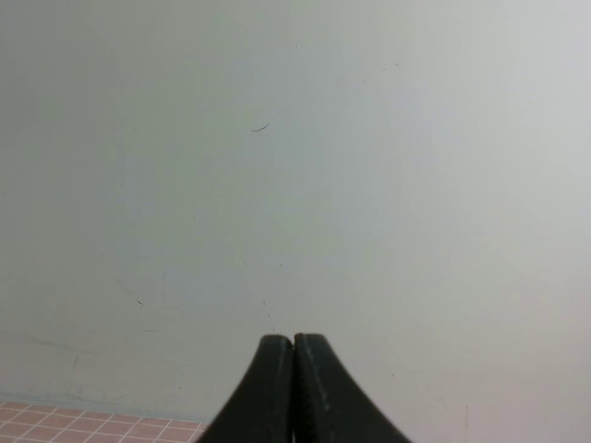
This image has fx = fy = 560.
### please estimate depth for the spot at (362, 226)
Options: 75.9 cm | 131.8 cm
75.9 cm

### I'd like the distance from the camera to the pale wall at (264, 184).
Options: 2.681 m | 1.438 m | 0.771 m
0.771 m

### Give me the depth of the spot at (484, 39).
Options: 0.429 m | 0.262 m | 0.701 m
0.701 m

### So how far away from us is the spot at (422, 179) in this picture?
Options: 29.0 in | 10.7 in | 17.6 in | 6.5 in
29.0 in

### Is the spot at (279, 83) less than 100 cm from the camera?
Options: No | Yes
Yes

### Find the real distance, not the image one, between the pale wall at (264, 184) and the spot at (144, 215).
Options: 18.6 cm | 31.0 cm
18.6 cm

